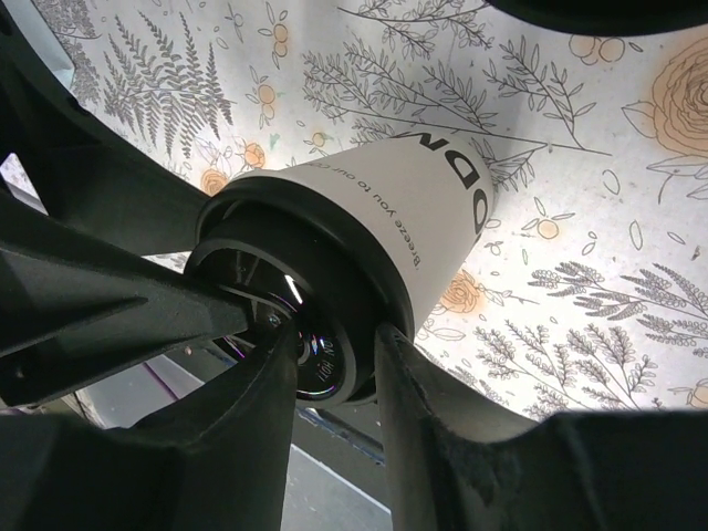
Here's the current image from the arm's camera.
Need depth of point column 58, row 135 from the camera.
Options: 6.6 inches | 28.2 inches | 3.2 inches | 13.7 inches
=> 6.6 inches
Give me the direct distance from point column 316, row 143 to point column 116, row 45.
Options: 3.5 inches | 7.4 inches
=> 7.4 inches
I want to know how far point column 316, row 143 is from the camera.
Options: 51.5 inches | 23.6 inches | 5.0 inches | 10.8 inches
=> 10.8 inches
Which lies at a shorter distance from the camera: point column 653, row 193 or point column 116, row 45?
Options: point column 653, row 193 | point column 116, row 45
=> point column 653, row 193
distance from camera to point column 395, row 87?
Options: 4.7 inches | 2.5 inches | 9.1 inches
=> 9.1 inches
